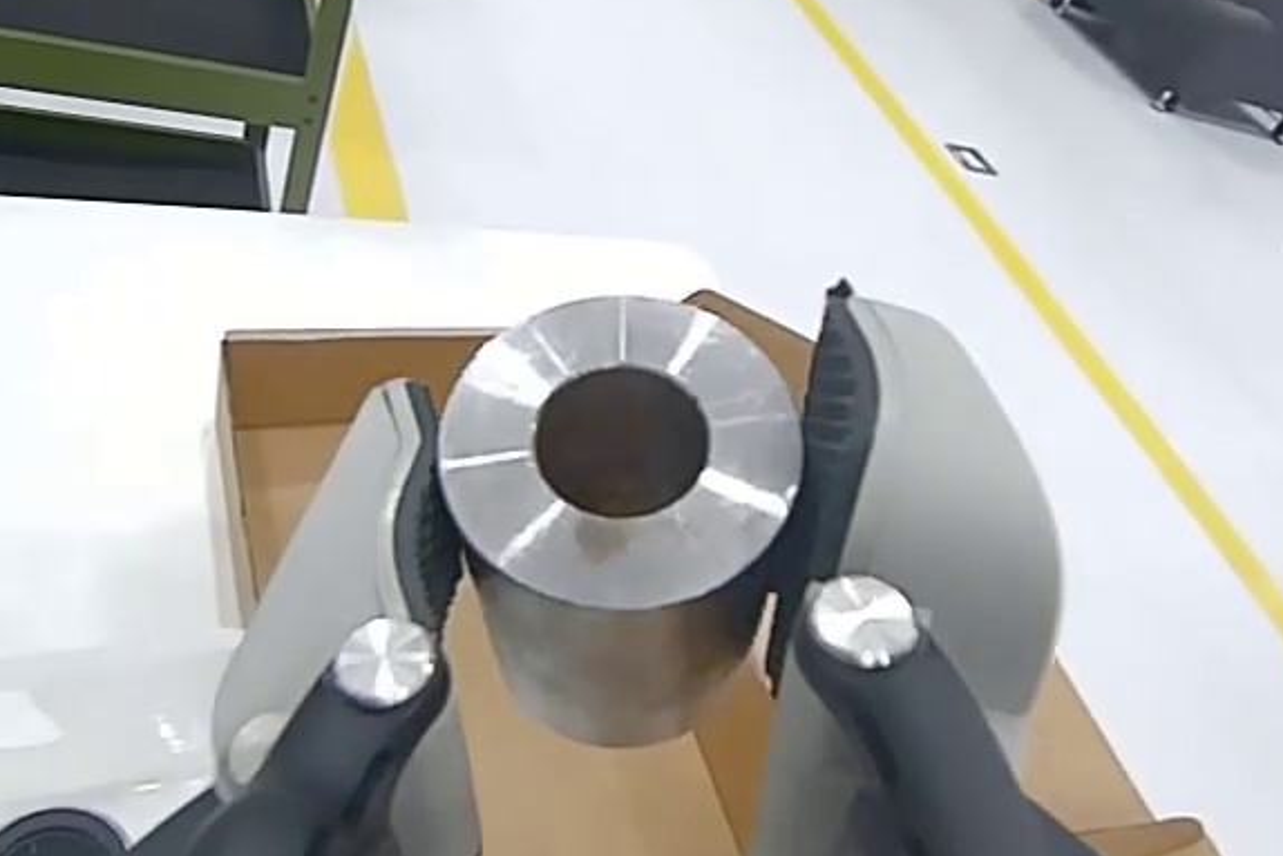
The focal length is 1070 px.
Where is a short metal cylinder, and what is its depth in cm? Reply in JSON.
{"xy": [622, 452], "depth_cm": 12.5}
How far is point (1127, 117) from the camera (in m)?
3.10
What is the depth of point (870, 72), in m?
2.62
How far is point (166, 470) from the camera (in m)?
0.53
